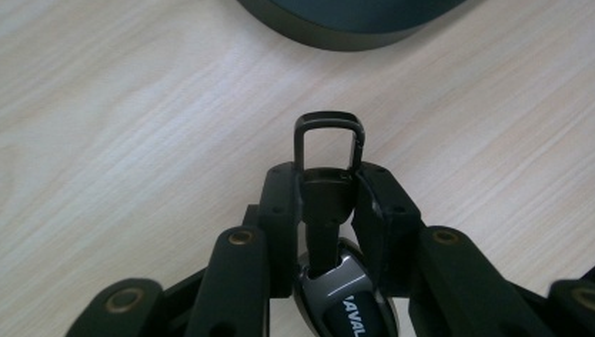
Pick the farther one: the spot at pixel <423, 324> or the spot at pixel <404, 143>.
That would be the spot at pixel <404, 143>.

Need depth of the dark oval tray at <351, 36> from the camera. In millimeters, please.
Roughly 136 mm.

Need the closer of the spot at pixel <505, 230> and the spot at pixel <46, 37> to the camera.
Looks like the spot at pixel <46, 37>.

